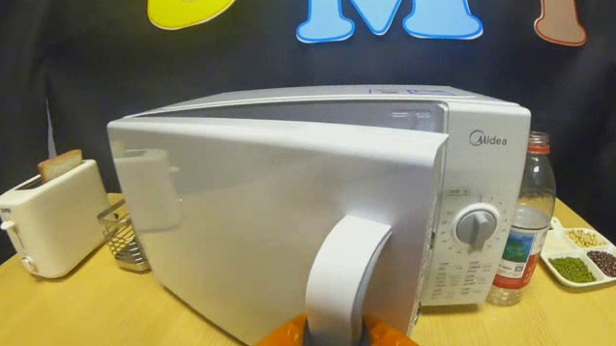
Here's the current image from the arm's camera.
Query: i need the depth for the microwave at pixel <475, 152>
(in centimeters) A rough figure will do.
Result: Its depth is about 22 centimeters.
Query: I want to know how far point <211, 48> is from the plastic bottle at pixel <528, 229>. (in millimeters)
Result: About 664 millimeters apart.
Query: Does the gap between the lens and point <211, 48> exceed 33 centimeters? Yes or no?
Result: Yes.
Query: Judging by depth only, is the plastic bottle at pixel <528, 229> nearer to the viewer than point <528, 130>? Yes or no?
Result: No.
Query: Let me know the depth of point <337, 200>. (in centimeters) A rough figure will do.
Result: It's about 12 centimeters away.
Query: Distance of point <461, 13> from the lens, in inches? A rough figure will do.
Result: I'd say 18 inches.
